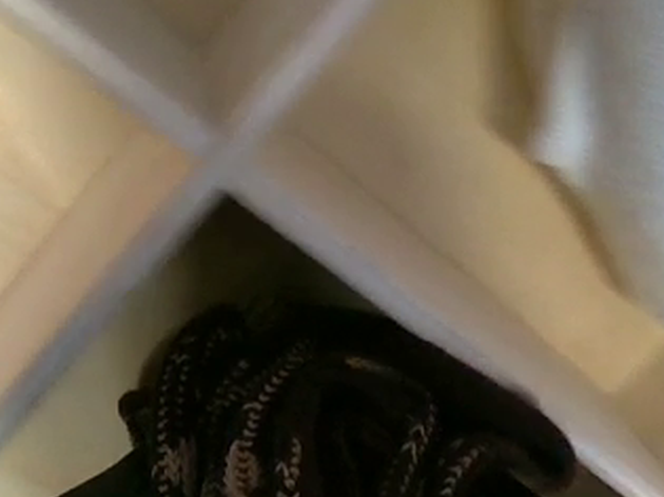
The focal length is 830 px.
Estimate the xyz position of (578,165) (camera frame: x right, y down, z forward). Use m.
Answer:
(0.036, -0.012, 0.121)

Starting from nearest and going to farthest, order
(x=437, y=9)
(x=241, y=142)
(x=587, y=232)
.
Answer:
(x=241, y=142) → (x=437, y=9) → (x=587, y=232)

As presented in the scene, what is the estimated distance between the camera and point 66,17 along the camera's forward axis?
0.08 meters

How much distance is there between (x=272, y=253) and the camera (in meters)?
0.14

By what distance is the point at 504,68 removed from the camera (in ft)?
0.46

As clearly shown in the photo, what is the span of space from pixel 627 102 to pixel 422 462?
51 mm

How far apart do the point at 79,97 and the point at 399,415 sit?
0.07 m

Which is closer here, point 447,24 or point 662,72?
point 662,72

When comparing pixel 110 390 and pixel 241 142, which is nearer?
pixel 241 142

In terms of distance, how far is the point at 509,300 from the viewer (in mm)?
158

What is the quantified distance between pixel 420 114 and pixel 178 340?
0.182ft

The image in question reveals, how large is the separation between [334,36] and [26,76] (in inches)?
2.39

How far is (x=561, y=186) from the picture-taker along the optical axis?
0.15m

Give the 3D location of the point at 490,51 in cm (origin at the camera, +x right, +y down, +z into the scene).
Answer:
(2.6, -3.2, 13.8)

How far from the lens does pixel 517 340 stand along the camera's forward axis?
0.452ft

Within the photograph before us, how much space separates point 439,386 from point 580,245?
6.2cm

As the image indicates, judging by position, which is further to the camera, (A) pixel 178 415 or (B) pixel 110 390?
(B) pixel 110 390

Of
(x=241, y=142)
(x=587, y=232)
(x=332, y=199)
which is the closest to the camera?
(x=241, y=142)

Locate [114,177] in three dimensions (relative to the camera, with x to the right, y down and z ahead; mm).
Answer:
(-32, -10, 123)

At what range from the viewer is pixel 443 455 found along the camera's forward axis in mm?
102

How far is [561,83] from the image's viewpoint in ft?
0.37

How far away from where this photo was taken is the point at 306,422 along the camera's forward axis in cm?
10.0

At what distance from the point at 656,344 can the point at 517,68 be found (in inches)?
2.70
